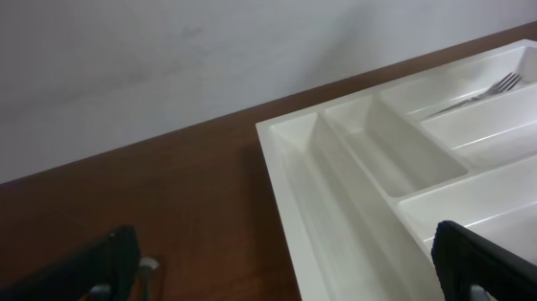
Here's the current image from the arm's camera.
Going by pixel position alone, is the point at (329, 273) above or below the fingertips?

In the shot, the point at (329, 273) is below the fingertips.

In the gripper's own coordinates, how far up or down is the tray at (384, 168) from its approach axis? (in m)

The TCP, moving up or down in the end effector's frame to center on the tray at (384, 168), needs to go 0.135 metres down.

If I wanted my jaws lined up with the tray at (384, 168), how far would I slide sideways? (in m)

Seen from the wrist camera, the tray is offset from the fingertips by 0.116 metres to the right.

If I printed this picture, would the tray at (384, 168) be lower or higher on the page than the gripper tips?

The tray at (384, 168) is higher in the picture.

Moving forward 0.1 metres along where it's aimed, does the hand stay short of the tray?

Yes.

